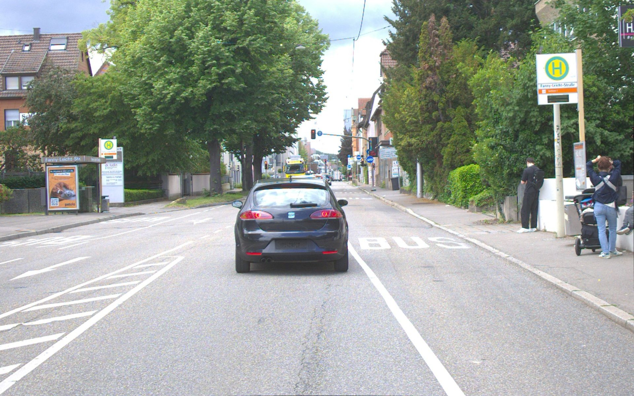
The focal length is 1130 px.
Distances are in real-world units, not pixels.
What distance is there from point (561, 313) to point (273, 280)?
462 centimetres

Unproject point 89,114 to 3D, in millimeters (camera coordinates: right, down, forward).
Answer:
(-14670, -5123, 73663)

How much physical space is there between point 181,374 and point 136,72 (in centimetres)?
6833

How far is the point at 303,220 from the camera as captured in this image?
16.2 meters

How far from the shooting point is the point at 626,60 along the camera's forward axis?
100ft

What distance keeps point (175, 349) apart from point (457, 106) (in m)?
38.4

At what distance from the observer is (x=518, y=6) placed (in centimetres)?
5522

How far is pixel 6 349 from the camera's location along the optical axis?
9.41 m

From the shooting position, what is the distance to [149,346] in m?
9.42

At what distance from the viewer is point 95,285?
14.7 metres

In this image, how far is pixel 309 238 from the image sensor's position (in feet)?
53.4

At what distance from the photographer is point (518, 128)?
30.2 metres

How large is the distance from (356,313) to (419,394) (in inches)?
165

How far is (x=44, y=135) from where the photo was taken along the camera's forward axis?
246 feet

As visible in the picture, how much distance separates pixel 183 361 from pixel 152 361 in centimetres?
24

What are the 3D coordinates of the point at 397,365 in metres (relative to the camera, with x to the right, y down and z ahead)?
(0.62, 1.29, 8.52)

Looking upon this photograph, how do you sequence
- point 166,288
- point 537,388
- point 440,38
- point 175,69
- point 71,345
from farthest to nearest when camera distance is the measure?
1. point 175,69
2. point 440,38
3. point 166,288
4. point 71,345
5. point 537,388

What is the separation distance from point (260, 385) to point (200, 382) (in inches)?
17.3

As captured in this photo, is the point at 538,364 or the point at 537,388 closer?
the point at 537,388

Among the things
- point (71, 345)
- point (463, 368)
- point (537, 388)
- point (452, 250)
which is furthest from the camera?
point (452, 250)

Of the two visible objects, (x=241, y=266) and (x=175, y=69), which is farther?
(x=175, y=69)

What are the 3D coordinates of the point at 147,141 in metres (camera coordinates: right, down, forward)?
(-11.08, -3.47, 74.83)

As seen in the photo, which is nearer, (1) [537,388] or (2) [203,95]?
(1) [537,388]
